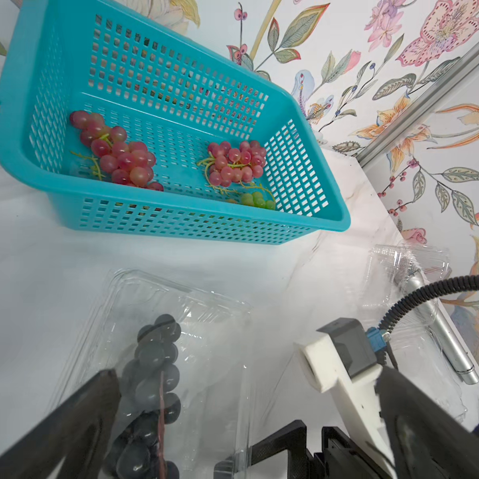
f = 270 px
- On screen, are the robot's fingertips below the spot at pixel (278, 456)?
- no
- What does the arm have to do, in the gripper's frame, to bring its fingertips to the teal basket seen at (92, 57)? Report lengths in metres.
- left by 0.188 m, then up by 0.119 m, then forward by 0.313 m
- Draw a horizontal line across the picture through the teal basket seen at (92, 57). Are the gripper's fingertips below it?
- yes
